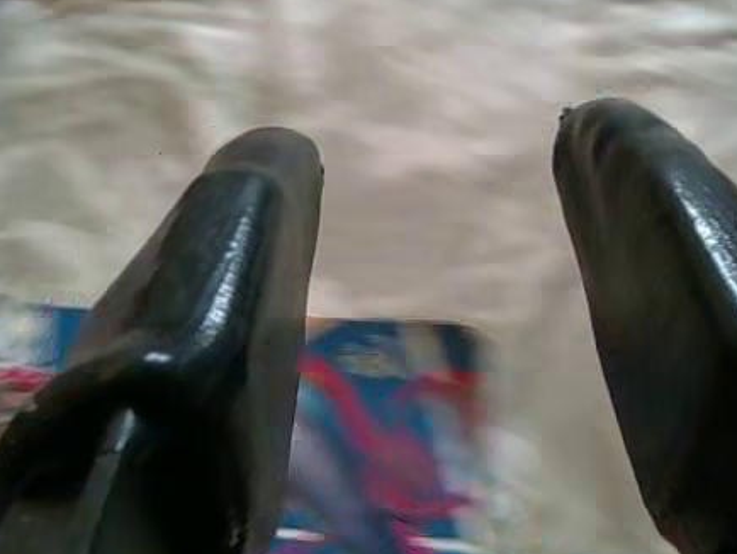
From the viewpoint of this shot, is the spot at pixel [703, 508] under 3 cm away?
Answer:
No
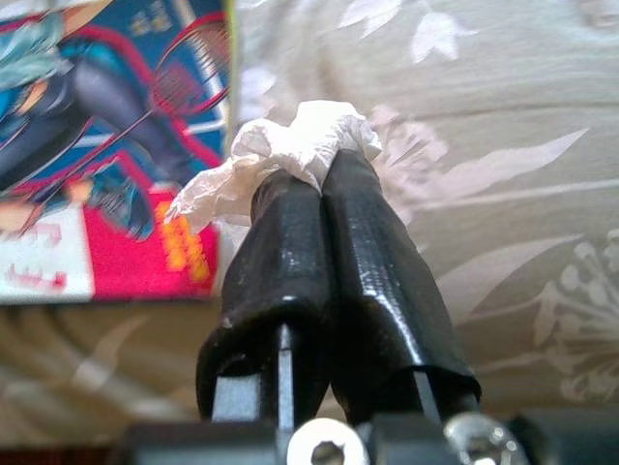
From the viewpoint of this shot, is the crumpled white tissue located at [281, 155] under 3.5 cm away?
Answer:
No
